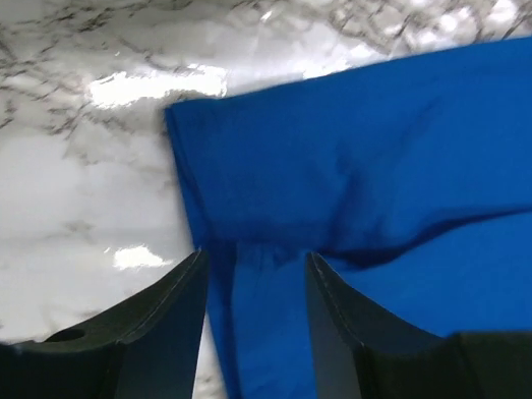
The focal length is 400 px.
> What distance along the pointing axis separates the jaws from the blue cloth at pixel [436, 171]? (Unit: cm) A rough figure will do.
9 centimeters
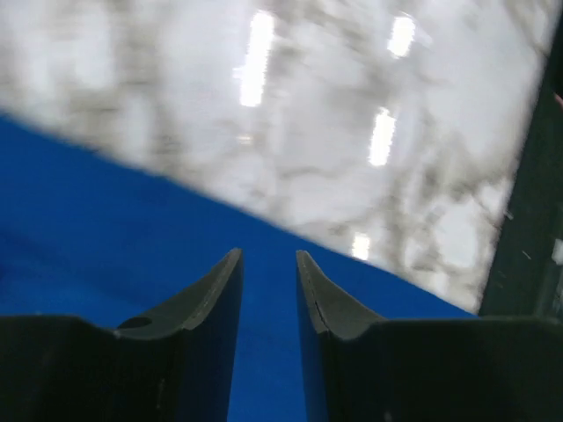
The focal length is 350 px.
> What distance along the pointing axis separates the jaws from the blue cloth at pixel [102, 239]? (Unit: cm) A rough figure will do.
7 centimeters
